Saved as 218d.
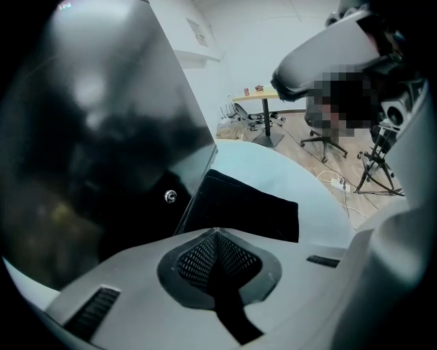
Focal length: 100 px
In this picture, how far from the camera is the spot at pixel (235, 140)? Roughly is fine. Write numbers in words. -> three hundred thirty-three millimetres
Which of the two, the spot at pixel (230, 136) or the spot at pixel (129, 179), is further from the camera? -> the spot at pixel (230, 136)
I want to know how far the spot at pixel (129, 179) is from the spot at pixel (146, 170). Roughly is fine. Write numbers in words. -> twenty-three millimetres
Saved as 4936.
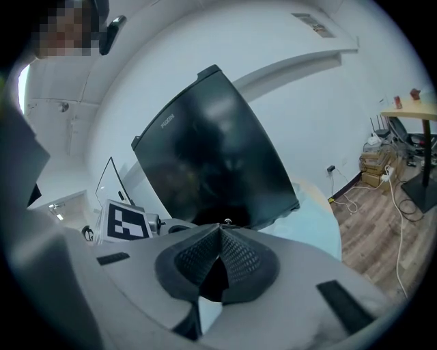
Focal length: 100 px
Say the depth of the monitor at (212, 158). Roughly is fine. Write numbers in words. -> two hundred fifty-seven millimetres
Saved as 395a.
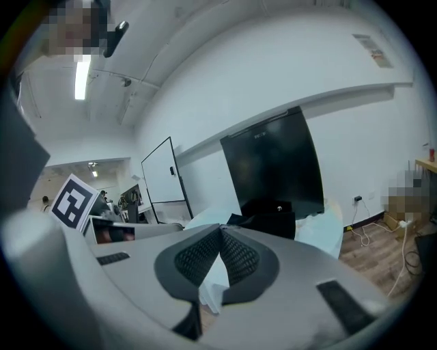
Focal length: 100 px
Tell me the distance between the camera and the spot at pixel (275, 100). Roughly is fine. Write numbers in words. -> seven hundred forty-eight millimetres
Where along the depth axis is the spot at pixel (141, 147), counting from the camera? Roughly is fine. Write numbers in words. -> two thousand two hundred fifty-four millimetres
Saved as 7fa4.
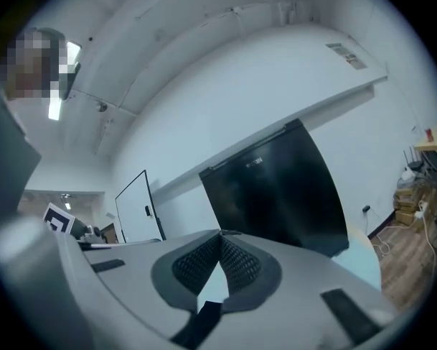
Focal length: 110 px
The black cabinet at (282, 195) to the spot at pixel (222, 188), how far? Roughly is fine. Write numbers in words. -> one hundred eighty-seven millimetres
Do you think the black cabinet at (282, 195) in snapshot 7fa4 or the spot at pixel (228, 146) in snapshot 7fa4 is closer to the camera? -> the black cabinet at (282, 195) in snapshot 7fa4
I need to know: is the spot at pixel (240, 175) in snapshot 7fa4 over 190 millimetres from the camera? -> yes
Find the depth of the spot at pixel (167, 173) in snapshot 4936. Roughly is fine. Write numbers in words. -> two hundred ninety-eight millimetres
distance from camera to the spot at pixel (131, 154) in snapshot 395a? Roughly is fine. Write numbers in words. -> two thousand three hundred sixty-six millimetres
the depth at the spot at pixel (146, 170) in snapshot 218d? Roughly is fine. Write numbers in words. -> one hundred fifteen millimetres
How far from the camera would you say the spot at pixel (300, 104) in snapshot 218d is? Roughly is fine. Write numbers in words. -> one thousand seven hundred forty-three millimetres
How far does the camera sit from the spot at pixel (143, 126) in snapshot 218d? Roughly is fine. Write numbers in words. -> one hundred seven millimetres
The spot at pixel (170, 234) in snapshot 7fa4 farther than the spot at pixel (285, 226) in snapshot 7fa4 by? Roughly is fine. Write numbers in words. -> one thousand sixteen millimetres
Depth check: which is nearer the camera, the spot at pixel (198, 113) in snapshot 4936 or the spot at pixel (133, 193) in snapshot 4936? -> the spot at pixel (198, 113) in snapshot 4936
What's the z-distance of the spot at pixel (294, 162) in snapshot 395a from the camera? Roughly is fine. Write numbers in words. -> three hundred sixty-six millimetres
